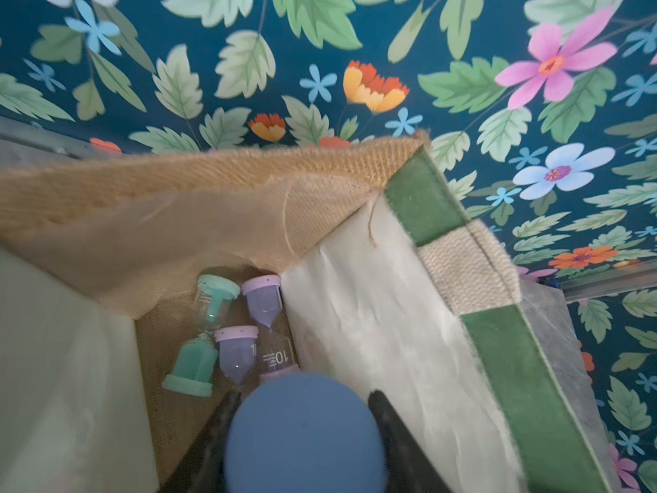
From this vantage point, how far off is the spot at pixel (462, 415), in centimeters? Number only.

16.0

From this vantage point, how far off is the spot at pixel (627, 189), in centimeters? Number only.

36.3

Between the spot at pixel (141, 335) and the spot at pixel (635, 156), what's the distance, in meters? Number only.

0.538

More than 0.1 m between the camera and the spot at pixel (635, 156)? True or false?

true

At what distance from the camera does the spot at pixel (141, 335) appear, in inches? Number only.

9.8

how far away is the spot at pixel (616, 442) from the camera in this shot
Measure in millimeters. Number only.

523

